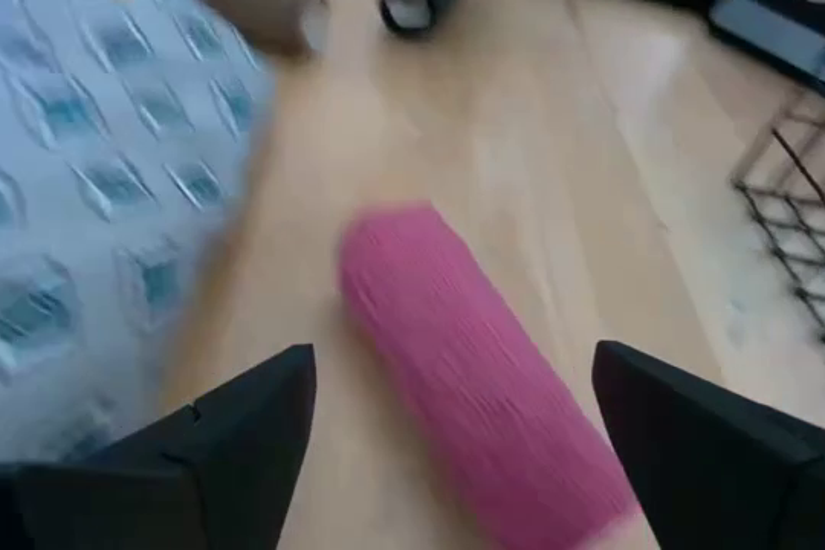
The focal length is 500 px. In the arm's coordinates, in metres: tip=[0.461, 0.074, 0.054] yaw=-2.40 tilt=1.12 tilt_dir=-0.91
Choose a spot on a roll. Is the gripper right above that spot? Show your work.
Roll: at (472, 367)
Spot straight below the gripper: (431, 413)
Gap right in the image ~ 0.009 m
Gap up in the image ~ 0.008 m
Image right, in the arm's axes = (cos(yaw), sin(yaw)) = (cos(-2.40), sin(-2.40)) = (-0.737, -0.675)
Image up, in the arm's axes = (-sin(yaw), cos(yaw)) = (0.675, -0.737)
Move = gap right * image right + gap up * image up = 0.009 * (-0.737, -0.675) + 0.008 * (0.675, -0.737) = (-0.001, -0.012) m
Target = tip + move = (0.461, 0.074) + (-0.001, -0.012) = (0.460, 0.062) m
Length of the move = sqrt((-0.001)**2 + (-0.012)**2) = 0.012 m
Lined up (within 0.02 m)? 0.012 < 0.02, so yes
